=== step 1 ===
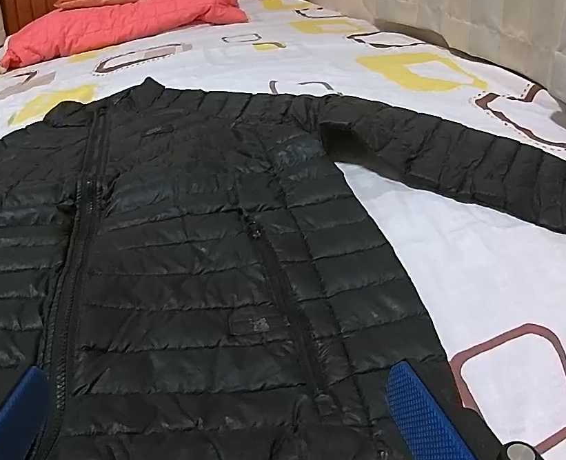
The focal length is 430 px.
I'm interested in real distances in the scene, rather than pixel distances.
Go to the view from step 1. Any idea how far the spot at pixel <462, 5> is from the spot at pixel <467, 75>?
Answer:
195 mm
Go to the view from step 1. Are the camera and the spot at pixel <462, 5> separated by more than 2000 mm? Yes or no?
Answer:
no
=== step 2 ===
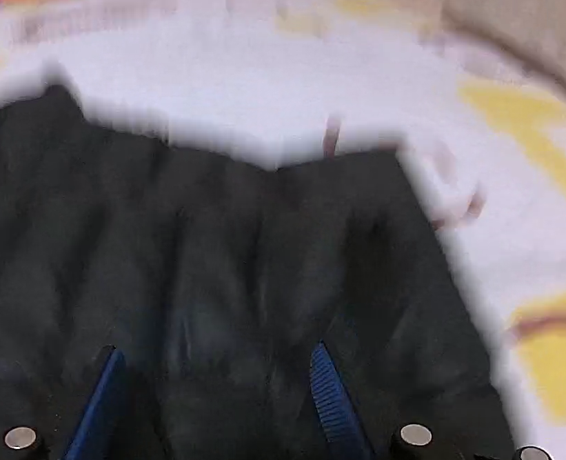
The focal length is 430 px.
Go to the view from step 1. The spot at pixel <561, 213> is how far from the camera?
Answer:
388 mm
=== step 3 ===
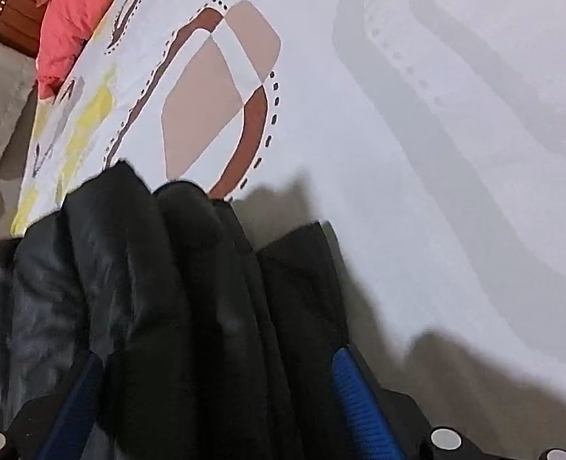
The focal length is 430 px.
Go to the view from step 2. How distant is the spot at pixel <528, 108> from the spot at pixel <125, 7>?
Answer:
668 mm
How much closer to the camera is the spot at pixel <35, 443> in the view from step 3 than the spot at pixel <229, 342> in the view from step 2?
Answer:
92 mm
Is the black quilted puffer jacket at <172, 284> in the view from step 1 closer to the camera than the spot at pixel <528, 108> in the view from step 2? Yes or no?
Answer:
yes
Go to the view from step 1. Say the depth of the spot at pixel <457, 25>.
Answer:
824 mm
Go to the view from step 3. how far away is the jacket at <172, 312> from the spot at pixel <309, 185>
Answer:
97 mm
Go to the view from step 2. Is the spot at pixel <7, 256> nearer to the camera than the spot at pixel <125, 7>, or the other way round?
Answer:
the spot at pixel <7, 256>
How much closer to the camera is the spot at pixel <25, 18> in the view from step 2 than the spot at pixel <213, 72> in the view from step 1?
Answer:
210 mm
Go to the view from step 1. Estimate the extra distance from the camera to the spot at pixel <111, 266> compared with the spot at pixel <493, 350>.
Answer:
40 mm
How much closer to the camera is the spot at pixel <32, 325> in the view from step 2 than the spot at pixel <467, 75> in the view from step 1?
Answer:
614 mm
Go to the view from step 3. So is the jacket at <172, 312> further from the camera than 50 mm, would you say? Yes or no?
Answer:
yes
